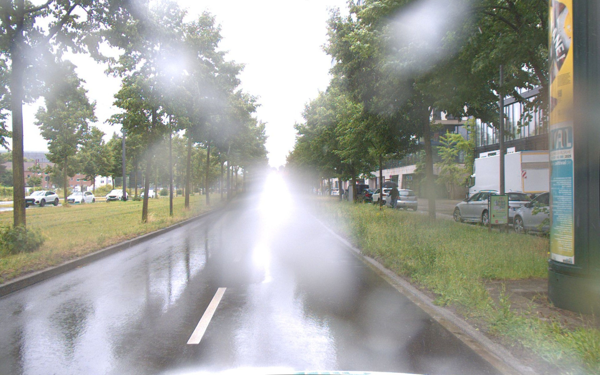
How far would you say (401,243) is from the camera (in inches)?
480

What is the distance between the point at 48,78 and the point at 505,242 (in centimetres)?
1130

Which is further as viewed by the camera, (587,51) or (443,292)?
(443,292)

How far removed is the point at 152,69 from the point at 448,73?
14.3 metres

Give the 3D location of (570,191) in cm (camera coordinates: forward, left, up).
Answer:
(631, -333, -8)

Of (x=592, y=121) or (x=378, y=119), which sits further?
(x=378, y=119)

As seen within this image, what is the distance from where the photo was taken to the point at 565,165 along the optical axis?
639cm

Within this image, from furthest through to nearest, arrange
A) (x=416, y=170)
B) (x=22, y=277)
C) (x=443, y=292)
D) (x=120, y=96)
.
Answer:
(x=416, y=170) > (x=120, y=96) > (x=22, y=277) > (x=443, y=292)

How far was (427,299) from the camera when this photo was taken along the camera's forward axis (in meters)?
7.29

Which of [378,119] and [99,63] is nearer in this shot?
[99,63]

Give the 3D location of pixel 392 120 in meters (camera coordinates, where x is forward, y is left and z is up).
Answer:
(20.93, -3.64, 2.54)

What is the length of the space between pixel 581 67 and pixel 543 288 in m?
3.17

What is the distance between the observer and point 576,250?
6.25m

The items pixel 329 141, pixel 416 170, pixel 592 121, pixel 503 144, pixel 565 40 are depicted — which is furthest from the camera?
pixel 416 170

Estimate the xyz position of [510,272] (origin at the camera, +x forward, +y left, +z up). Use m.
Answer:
(8.46, -3.44, -1.40)

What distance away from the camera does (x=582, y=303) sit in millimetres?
6115

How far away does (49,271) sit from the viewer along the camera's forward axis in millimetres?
8817

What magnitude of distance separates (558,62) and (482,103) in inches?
549

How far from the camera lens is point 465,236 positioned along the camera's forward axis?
1494 centimetres

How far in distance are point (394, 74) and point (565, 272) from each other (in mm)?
6535

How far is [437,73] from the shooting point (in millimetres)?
12029

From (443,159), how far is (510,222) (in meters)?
46.2

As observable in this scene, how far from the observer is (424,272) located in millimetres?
8474
